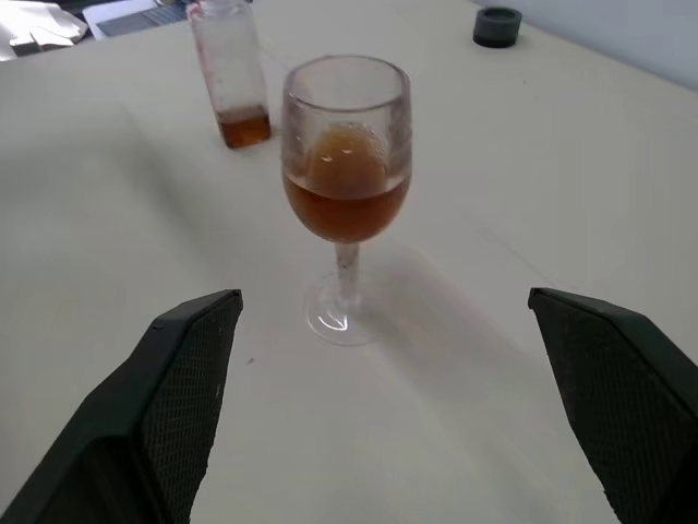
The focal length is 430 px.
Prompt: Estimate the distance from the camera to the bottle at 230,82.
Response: 16.8 in

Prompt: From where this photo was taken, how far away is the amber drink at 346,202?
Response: 8.3 in

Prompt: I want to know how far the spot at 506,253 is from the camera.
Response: 14.6 in

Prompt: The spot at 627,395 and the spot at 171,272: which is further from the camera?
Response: the spot at 171,272

